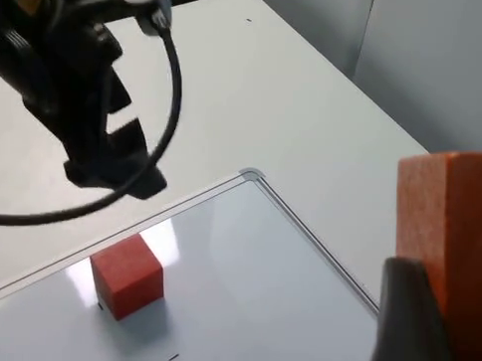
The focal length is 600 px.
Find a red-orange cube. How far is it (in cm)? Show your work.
Position in the image: (127, 270)
Opposite edges: (112, 245), (142, 307)
Span in the image = √((142 - 112)² + (307 - 245)²) = 69 px
Actual span ≈ 6.8 cm
Depth = focal length × actual span / span in the image = 600 × 6.8 / 69 = 59.1 cm
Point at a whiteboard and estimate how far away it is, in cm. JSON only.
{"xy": [255, 290], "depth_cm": 63.1}
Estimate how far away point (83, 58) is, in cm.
38.6
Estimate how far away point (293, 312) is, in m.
0.621
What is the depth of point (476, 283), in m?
0.097
